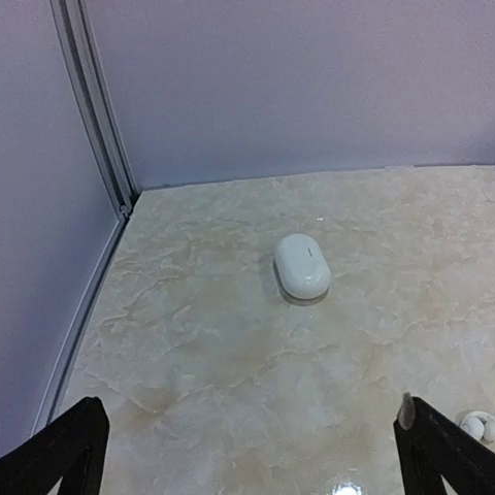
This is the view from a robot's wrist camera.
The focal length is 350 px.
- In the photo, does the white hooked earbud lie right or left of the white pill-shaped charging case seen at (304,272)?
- Right
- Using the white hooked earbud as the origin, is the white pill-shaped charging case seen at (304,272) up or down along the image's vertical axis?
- Up
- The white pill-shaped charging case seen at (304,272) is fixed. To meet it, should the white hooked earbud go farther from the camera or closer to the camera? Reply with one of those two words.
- Farther
